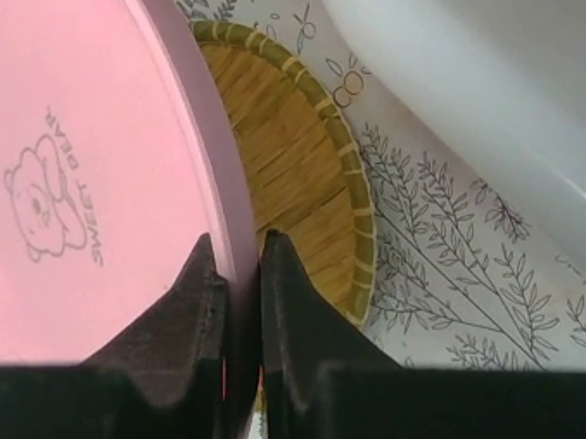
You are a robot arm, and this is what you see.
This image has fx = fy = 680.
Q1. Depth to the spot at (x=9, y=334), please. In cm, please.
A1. 22.1 cm.

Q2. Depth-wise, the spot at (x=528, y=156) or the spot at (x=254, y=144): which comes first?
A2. The closer one is the spot at (x=528, y=156).

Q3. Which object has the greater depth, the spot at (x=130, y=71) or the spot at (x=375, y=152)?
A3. It would be the spot at (x=375, y=152).

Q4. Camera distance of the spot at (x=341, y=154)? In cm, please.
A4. Estimated at 25.7 cm.

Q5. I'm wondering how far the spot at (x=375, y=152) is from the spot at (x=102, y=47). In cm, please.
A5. About 14.2 cm, straight-line.

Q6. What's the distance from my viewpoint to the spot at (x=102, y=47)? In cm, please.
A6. It's about 15.8 cm away.

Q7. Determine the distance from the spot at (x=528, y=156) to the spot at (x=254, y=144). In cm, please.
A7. It's about 20.0 cm.

